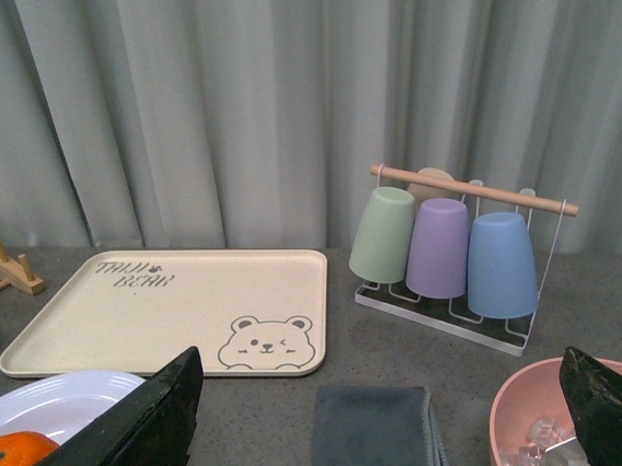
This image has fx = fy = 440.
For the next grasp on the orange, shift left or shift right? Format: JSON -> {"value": "left"}
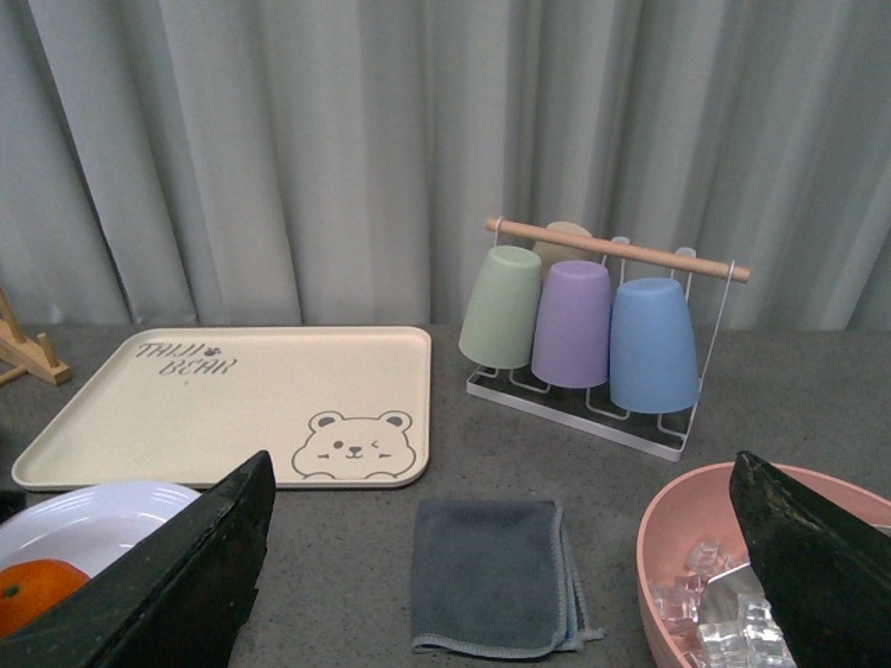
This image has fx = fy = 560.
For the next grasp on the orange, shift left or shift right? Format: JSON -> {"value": "left"}
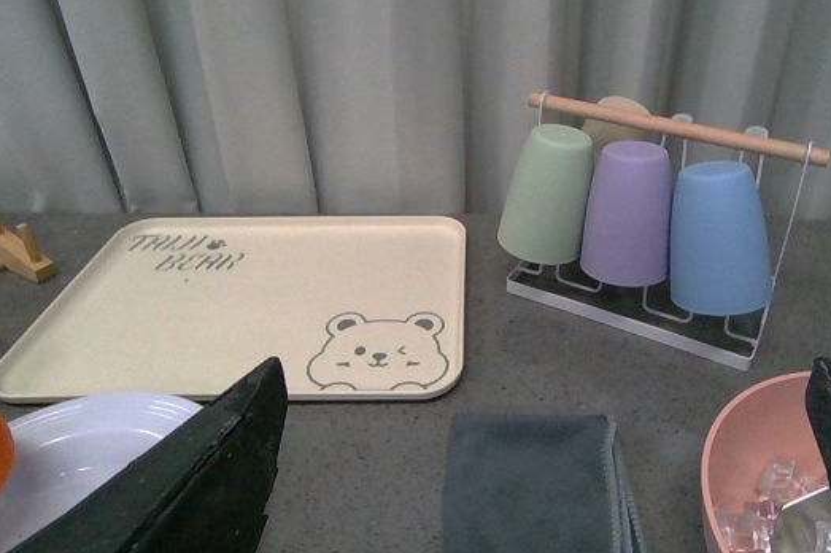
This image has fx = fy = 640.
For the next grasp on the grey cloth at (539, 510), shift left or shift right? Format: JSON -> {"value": "right"}
